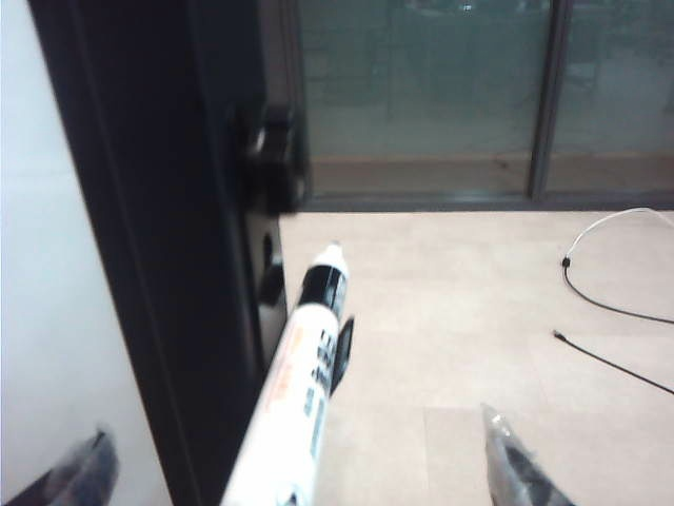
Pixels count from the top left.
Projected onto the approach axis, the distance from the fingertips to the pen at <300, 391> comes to 1.0 centimetres.
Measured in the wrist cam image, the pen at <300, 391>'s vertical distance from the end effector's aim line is 0.2 centimetres up.
